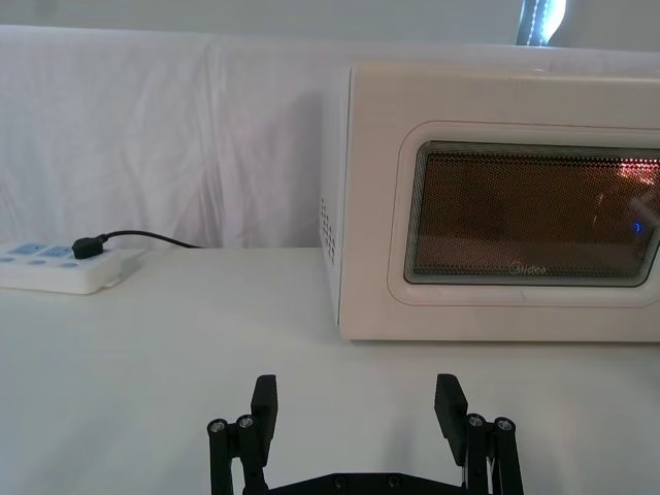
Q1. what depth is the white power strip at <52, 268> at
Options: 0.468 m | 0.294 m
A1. 0.468 m

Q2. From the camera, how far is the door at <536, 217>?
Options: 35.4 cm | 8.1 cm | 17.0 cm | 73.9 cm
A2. 35.4 cm

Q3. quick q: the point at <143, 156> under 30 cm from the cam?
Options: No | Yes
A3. No

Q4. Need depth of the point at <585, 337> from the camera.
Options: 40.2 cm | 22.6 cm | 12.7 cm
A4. 40.2 cm

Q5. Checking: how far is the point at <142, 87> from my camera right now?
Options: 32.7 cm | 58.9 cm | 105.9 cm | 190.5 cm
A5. 58.9 cm

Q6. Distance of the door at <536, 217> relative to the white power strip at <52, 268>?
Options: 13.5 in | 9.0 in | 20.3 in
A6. 20.3 in

